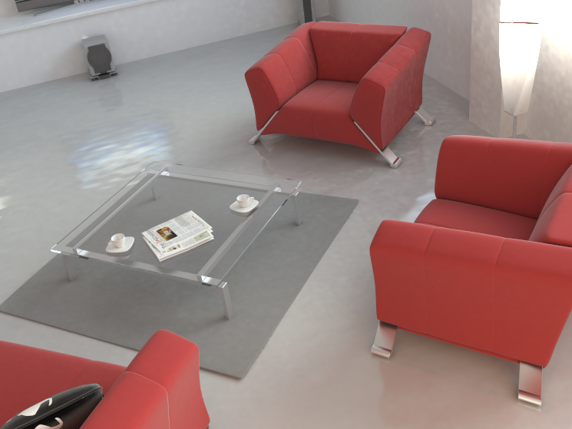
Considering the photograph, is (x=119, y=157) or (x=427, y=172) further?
(x=119, y=157)

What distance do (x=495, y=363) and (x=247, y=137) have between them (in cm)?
300

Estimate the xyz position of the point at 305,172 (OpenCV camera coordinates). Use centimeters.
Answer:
(15, -31, 503)

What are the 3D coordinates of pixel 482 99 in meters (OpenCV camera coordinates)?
(1.48, -0.87, 5.14)

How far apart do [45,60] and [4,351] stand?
15.9ft

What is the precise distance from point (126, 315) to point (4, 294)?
892 mm

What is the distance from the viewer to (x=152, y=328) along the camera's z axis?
3.76m

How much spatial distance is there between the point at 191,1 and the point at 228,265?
4.68 metres

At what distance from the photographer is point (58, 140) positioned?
6025 millimetres

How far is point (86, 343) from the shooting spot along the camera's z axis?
147 inches

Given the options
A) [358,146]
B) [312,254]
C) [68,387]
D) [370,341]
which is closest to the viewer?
[68,387]

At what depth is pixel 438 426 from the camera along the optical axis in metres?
3.02

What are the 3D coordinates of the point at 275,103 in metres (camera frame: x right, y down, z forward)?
(-0.08, -0.84, 5.14)

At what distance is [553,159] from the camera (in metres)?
3.49

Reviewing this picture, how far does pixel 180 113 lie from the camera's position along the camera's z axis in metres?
6.21

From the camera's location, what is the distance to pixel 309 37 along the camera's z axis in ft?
18.1

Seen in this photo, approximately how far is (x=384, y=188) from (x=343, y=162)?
50 centimetres

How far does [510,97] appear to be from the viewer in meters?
4.45

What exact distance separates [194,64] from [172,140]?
181 cm

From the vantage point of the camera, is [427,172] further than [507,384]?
Yes

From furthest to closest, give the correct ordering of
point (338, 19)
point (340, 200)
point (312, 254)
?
point (338, 19)
point (340, 200)
point (312, 254)

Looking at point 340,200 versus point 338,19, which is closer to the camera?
point 340,200

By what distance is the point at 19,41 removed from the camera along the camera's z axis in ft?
23.2
